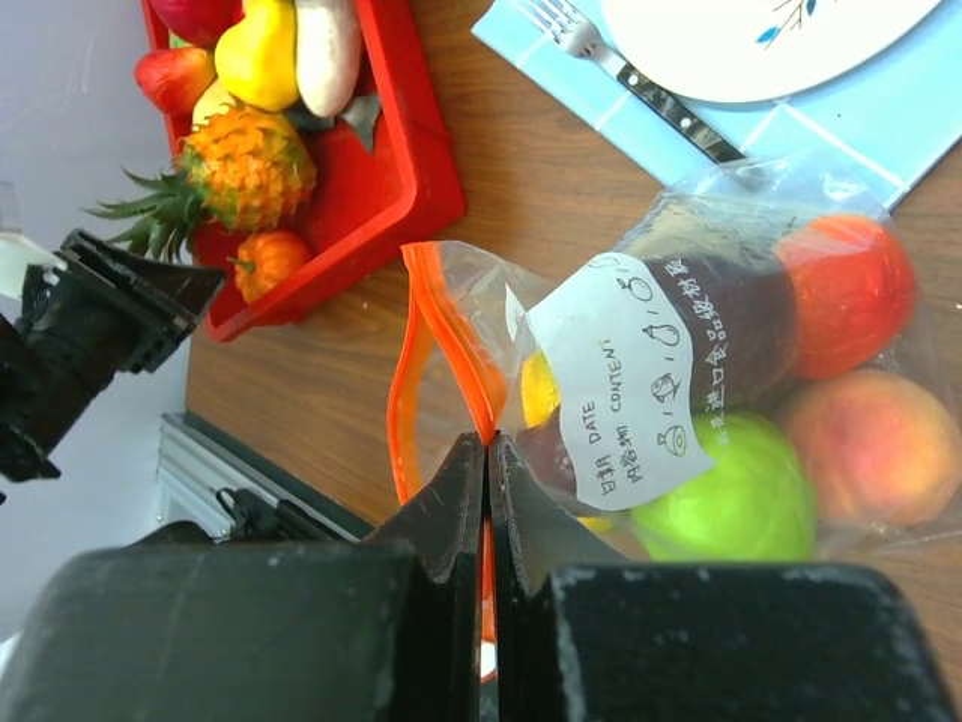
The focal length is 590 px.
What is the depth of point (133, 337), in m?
0.417
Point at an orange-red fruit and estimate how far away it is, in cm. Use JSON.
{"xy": [850, 269], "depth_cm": 24.0}
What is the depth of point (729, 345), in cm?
20.8
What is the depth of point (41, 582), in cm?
71.1
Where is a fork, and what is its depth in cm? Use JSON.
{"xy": [573, 30], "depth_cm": 39.3}
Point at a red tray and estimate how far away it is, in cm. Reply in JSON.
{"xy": [418, 181], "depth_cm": 39.0}
